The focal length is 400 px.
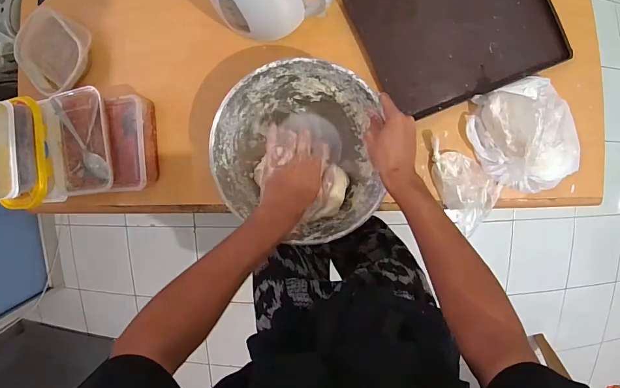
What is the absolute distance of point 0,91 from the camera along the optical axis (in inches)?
37.96

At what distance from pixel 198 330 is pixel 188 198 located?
0.316 meters

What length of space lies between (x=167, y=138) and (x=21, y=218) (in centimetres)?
106.8

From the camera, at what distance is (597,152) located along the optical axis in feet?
2.037

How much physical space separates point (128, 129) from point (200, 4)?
0.851 feet

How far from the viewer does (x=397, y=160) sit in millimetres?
515

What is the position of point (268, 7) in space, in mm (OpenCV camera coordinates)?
(-62, -302, 598)

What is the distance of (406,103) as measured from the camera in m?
0.657

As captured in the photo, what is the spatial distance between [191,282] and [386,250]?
2.012 feet

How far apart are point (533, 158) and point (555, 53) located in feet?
0.773

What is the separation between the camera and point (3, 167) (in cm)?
47.3

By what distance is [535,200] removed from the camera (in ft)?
2.131

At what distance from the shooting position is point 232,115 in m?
0.594

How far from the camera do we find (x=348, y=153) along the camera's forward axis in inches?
25.37

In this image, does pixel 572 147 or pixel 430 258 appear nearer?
pixel 430 258

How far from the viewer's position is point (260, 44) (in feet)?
2.136

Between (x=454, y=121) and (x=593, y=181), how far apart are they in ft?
1.052

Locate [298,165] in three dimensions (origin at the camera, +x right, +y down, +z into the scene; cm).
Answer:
(-1.6, -3.9, 55.4)

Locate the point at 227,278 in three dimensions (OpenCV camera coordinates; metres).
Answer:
(-0.096, 0.099, 0.456)
